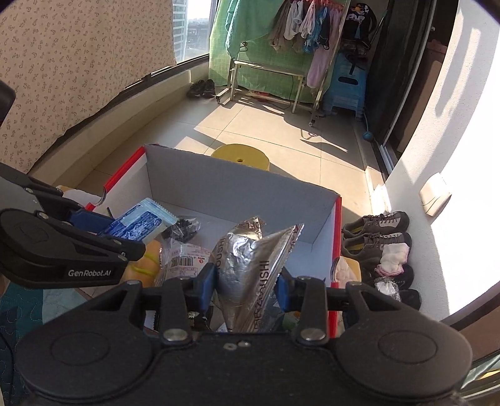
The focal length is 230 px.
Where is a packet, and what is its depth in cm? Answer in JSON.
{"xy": [146, 219], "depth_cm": 21.3}
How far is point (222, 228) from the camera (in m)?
0.353
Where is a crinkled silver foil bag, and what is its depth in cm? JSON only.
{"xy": [250, 261], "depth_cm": 13.0}
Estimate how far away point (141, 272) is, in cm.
24.4
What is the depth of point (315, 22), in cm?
101.4
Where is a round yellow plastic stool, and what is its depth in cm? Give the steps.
Location: (247, 155)
Edges: (217, 148), (269, 161)
Span in the image = sqrt((269 - 217)^2 + (161 - 148)^2) = 54 px
True span: about 19.3 cm
Distance from the camera = focal length * true span / span in the image = 230 * 19.3 / 54 = 82.2 cm
